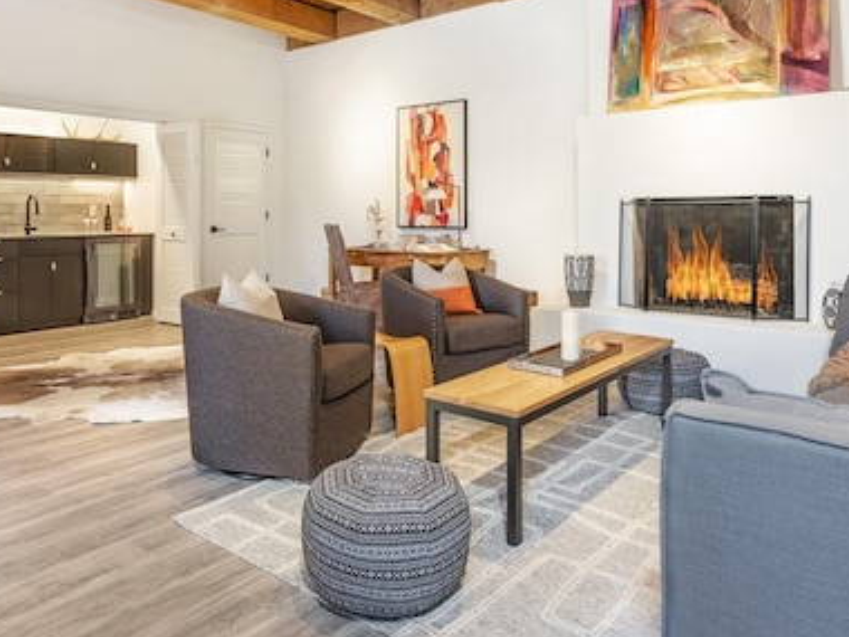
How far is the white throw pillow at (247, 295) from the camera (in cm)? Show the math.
Edges: (217, 299), (283, 316)
True size ≈ 32.0 cm
Size in pixels = √((283 − 217)² + (316 − 299)²) = 68 px
Focal length ≈ 680 px
Distance = focal length × true size ÷ size in pixels = 680 × 32.0 ÷ 68 = 320.0 cm
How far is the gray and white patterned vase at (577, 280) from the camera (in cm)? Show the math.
Edges: (580, 253), (580, 307)
True size ≈ 38.7 cm
Size in pixels = 307 − 253 = 54 px
Distance = focal length × true size ÷ size in pixels = 680 × 38.7 ÷ 54 = 487.3 cm
